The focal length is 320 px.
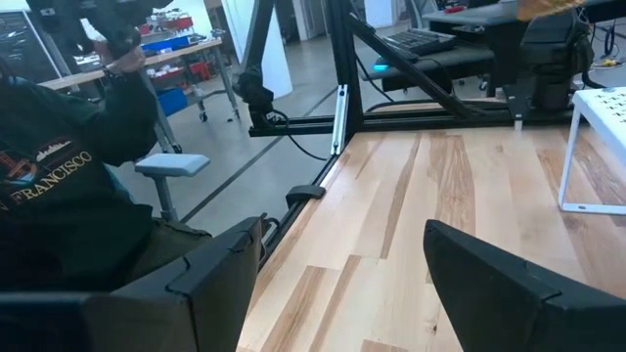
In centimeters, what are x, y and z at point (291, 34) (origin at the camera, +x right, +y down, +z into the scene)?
(-37.1, -256.4, 567.2)

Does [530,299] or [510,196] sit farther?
[510,196]

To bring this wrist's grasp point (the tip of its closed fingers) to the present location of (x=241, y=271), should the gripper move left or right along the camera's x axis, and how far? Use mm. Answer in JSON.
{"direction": "left", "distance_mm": 30}

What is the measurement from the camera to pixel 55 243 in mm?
586

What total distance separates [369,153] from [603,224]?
34.6 centimetres

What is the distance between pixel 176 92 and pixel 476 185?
133.19 inches

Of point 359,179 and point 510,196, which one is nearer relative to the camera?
point 510,196

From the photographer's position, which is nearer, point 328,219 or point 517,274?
point 517,274

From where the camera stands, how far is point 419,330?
0.892 feet

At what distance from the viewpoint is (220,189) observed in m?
2.44

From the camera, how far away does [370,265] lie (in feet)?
1.15

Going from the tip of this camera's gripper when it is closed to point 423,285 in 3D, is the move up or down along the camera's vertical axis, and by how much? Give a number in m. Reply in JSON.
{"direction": "down", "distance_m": 0.086}

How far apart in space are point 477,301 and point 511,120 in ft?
1.98

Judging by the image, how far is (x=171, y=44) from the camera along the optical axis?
11.142 feet

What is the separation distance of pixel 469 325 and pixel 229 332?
60 mm

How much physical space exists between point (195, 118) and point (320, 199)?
13.048 ft

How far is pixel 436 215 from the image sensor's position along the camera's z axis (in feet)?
1.32

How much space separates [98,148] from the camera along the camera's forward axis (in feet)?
2.08

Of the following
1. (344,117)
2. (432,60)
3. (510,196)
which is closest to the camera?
(510,196)

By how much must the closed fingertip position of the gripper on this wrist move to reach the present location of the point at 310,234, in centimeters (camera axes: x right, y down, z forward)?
(-1.3, 5.4, 30.7)

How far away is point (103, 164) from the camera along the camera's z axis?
658 millimetres

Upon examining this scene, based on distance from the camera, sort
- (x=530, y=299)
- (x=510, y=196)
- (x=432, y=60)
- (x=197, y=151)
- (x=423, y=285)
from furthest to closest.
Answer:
1. (x=197, y=151)
2. (x=432, y=60)
3. (x=510, y=196)
4. (x=423, y=285)
5. (x=530, y=299)

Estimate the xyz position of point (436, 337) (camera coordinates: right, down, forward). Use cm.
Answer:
(10.3, 13.2, 26.3)

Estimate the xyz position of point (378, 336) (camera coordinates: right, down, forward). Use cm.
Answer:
(5.6, 13.7, 27.4)

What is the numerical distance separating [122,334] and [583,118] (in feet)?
2.22

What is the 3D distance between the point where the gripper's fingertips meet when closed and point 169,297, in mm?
63

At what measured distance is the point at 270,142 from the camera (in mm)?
3124
